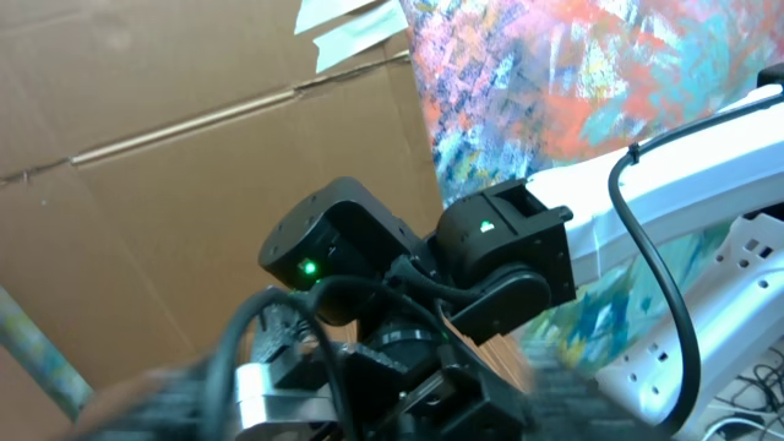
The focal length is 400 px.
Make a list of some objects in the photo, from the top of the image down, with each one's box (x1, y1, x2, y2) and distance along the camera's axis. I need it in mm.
- brown cardboard box: [0, 0, 441, 387]; 675 mm
- colorful abstract painting: [403, 0, 784, 372]; 827 mm

